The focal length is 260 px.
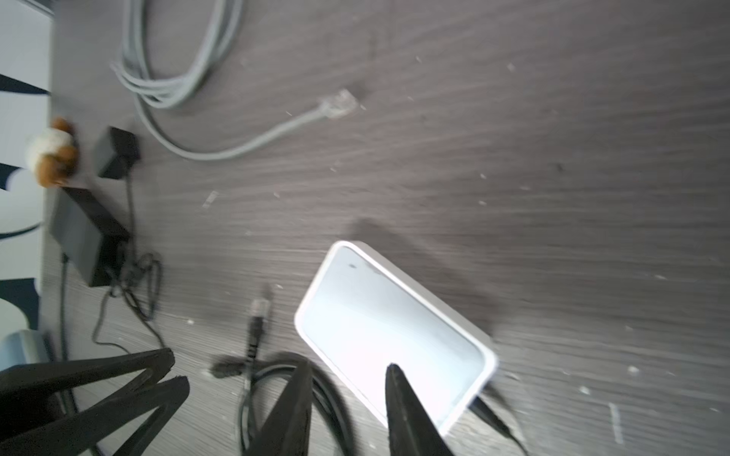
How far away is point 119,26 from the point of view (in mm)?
340

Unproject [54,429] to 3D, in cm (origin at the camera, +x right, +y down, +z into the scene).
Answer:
(-13.9, 8.8, 12.0)

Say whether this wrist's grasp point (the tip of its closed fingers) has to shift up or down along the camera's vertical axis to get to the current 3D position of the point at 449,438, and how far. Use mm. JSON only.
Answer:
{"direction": "down", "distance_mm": 63}

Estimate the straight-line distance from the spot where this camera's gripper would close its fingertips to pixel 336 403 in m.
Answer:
0.110

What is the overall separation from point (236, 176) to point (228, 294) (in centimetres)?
10.1

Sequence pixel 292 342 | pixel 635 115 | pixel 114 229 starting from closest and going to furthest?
1. pixel 635 115
2. pixel 292 342
3. pixel 114 229

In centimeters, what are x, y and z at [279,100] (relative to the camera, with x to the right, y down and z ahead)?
(-5.9, -10.2, 21.4)

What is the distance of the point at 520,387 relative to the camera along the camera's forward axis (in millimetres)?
135

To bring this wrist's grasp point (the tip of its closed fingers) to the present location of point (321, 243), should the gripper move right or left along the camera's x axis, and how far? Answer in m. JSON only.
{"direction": "left", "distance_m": 0.020}

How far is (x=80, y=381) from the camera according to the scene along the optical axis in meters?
0.154

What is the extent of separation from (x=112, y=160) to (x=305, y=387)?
1.148 feet

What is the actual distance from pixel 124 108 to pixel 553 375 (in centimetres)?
48.8

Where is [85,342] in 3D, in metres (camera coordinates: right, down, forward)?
(-0.369, 0.147, 0.356)

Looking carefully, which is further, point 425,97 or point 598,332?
point 425,97

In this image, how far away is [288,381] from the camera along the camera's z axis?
0.082 metres

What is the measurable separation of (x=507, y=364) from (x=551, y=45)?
16.1cm

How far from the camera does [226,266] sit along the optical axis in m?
0.236

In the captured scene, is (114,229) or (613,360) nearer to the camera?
(613,360)

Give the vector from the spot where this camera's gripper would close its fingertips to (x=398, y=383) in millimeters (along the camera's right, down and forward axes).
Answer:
(16, -7, -17)

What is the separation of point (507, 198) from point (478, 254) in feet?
0.107

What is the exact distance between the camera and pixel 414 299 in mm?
139

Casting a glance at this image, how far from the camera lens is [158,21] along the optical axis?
29.8 cm

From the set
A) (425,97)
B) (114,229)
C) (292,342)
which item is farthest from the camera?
(114,229)

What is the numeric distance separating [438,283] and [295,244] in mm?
109

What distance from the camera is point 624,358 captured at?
4.64 inches

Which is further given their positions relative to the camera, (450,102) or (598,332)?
(450,102)

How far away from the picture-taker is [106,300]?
0.332 m
